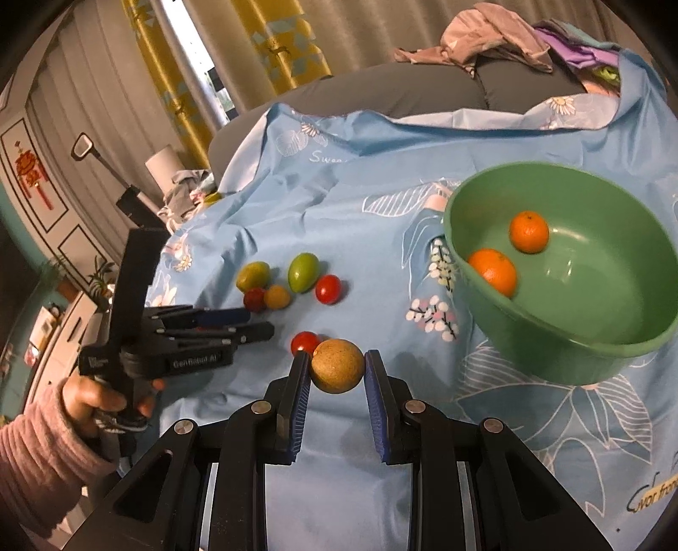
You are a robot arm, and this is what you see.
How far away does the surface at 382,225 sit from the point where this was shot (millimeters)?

300 millimeters

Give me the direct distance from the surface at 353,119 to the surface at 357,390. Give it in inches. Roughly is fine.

20 inches

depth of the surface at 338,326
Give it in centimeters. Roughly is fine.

23 centimeters

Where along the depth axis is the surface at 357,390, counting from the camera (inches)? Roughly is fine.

7 inches

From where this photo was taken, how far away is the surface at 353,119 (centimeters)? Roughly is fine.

45 centimeters

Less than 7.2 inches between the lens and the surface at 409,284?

no

